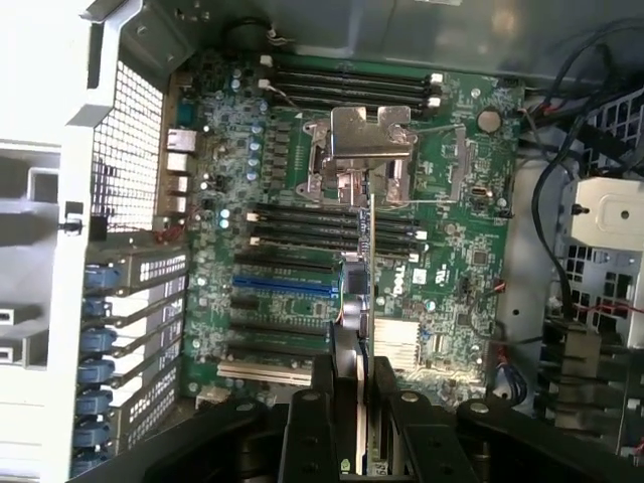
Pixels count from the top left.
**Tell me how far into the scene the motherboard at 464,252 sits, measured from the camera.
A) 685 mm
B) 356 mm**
B

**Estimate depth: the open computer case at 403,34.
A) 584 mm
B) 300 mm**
B

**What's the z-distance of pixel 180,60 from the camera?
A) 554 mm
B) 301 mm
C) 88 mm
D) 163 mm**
B

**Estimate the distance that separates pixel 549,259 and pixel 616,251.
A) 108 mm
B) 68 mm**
B

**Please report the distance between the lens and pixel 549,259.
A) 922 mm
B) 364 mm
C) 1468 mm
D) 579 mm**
B

